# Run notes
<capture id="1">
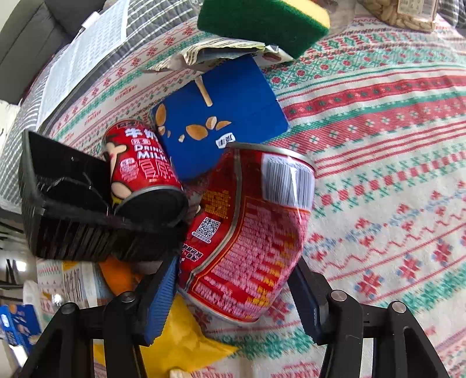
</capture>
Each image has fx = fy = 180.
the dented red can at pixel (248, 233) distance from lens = 3 inches
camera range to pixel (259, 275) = 3 inches
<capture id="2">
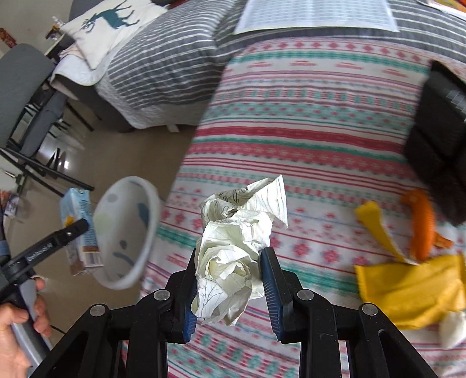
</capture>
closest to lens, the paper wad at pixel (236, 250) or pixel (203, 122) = The paper wad at pixel (236, 250)
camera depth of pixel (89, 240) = 8 inches
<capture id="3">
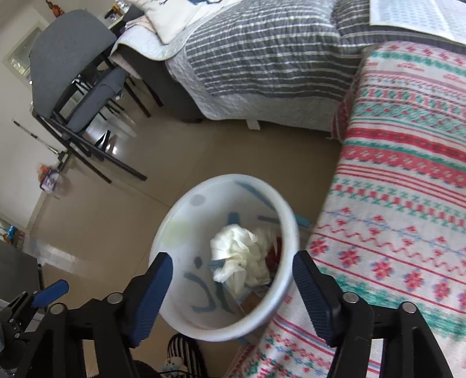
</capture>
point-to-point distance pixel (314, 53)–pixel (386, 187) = 12 inches
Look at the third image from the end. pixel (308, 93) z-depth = 5 inches
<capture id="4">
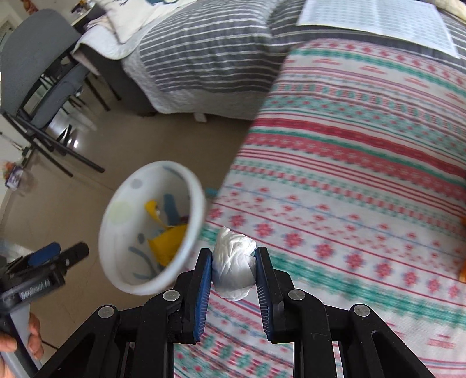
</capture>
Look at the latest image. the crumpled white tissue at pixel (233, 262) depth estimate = 4 inches
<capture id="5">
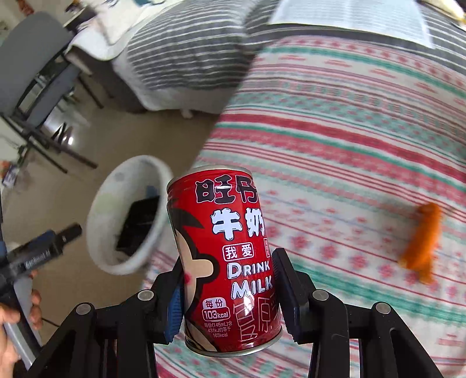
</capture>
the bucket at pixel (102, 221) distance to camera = 12 inches
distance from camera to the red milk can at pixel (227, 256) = 3 inches
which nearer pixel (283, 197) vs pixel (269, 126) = Pixel (283, 197)
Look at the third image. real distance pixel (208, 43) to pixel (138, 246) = 28 inches
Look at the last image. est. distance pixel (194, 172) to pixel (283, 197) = 4 inches
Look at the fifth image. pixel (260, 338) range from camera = 3 inches
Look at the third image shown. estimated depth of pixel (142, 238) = 27 inches
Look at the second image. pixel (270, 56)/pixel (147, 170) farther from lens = Pixel (147, 170)
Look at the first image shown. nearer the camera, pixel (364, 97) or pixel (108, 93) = Pixel (364, 97)
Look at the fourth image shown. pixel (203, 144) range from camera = 27 inches
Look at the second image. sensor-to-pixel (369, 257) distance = 5 inches
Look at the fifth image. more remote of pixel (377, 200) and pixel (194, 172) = Pixel (377, 200)
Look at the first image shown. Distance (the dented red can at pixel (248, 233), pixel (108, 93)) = 10 inches
